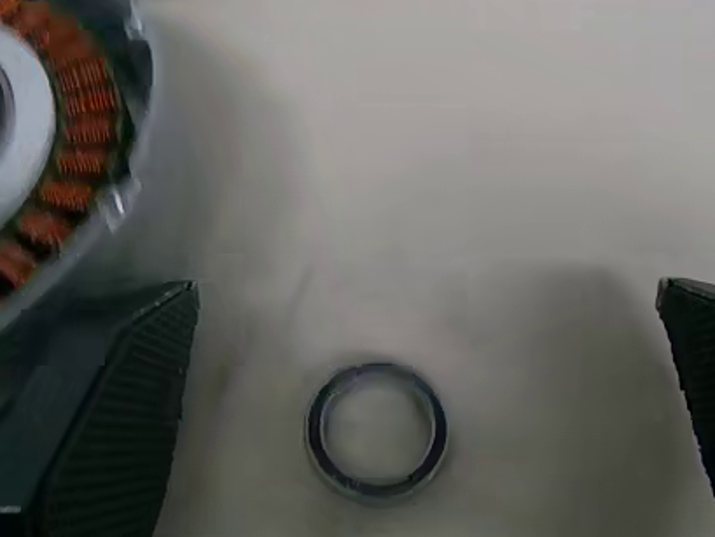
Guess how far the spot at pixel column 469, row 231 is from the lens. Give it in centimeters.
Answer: 11.6 cm.
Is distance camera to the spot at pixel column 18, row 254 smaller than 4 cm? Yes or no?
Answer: No.
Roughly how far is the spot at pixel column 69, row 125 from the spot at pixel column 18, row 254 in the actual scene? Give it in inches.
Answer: 0.9 in.
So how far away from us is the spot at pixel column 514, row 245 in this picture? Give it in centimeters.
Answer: 11.5 cm.
